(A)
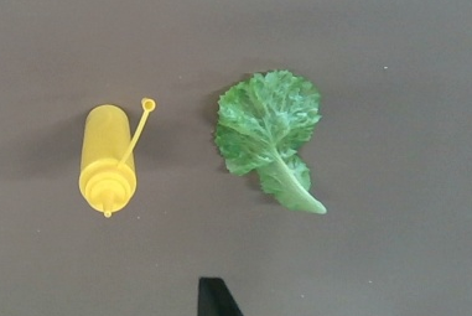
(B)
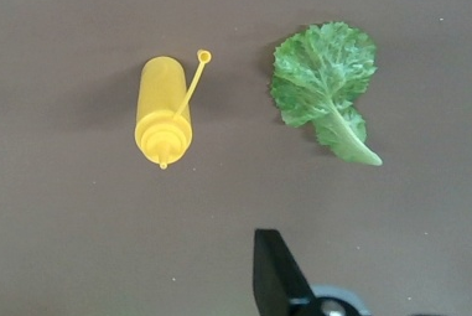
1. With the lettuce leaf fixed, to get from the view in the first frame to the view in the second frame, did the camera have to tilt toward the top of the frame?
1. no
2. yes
1
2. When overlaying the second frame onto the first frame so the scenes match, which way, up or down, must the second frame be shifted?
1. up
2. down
2
